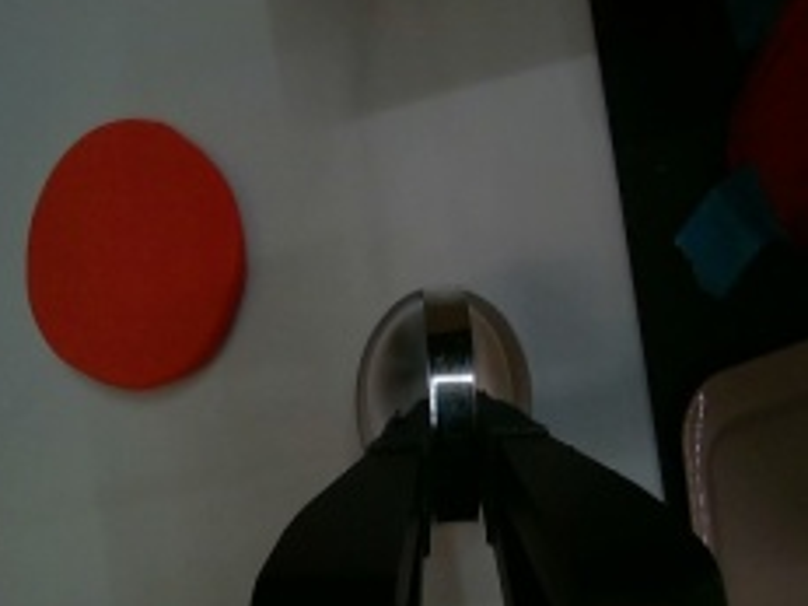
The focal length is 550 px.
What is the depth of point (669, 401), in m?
0.202
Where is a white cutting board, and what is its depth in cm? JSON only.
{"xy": [187, 562], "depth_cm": 21.3}
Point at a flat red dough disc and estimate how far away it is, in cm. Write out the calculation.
Pixel: (138, 250)
Opposite edges: (29, 255), (246, 255)
Size in the image = 246 − 29 = 217 px
Physical size ≈ 8.7 cm
Distance from the camera = focal length × physical size ÷ size in the image = 550 × 8.7 ÷ 217 = 22.1 cm
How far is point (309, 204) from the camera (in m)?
0.207
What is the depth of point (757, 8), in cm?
19.7
